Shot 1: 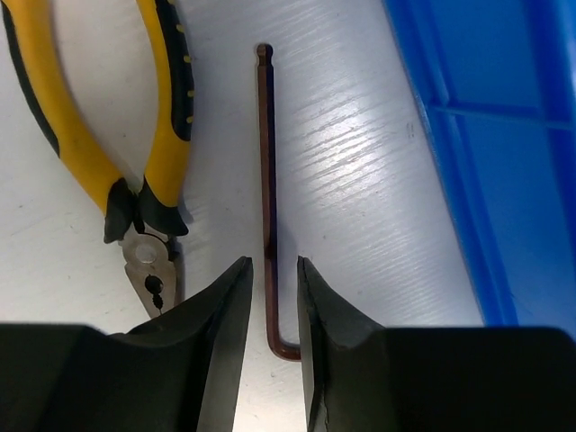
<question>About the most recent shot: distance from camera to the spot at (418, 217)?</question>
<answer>approximately 15.7 cm</answer>
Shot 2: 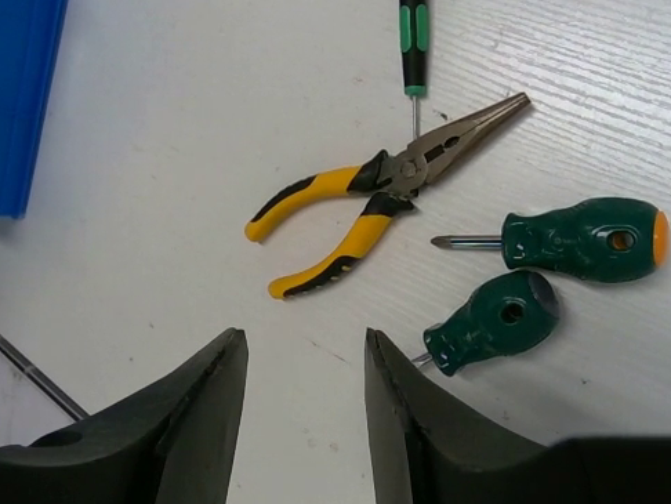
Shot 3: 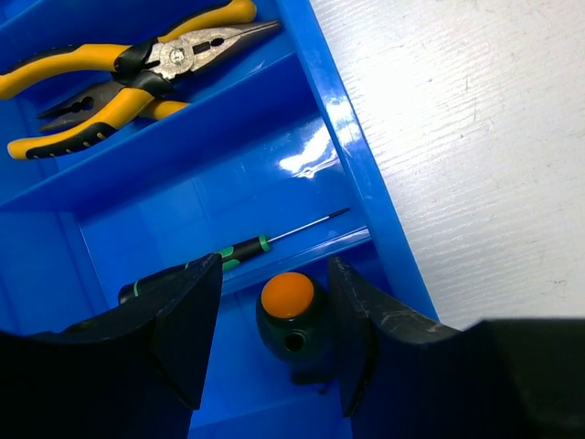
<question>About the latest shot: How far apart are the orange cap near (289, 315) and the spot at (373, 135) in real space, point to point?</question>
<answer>approximately 11.1 cm</answer>
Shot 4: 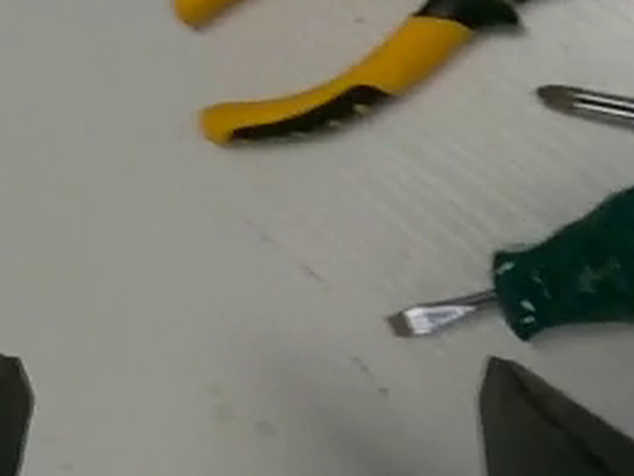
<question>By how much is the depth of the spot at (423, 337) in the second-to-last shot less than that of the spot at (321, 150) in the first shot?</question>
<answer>7.8 cm</answer>
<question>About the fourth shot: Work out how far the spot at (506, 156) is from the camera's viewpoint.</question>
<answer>approximately 26.1 cm</answer>
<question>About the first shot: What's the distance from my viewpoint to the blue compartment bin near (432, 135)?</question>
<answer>approximately 14.2 cm</answer>
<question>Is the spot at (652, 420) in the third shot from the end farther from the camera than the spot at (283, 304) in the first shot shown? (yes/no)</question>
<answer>yes</answer>
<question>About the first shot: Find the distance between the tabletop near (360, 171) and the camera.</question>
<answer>approximately 14.8 cm</answer>
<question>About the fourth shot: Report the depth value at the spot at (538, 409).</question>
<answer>approximately 11.9 cm</answer>
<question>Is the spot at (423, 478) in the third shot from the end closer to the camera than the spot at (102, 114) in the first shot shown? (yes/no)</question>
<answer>yes</answer>
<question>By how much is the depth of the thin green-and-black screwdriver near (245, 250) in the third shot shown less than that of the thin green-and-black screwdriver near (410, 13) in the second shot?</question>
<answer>5.9 cm</answer>
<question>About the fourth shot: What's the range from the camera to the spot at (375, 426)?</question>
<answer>approximately 28.3 cm</answer>
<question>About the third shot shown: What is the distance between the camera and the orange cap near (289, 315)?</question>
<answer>approximately 14.7 cm</answer>
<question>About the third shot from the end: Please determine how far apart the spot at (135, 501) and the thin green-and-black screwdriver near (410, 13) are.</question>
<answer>approximately 25.3 cm</answer>
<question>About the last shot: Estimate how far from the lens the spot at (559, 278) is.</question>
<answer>approximately 23.3 cm</answer>
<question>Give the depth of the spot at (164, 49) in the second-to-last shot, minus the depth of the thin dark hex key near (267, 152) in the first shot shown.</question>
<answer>5.3 cm</answer>
